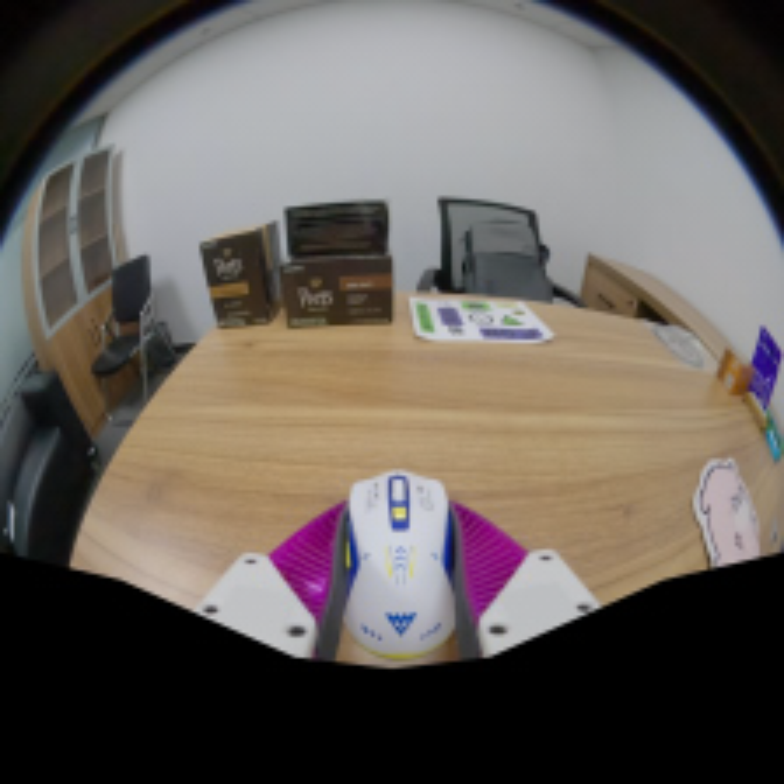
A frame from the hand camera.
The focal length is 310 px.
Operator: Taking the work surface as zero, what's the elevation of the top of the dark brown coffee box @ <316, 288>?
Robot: roughly 96 mm
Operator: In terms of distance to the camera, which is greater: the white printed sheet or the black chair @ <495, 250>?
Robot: the black chair
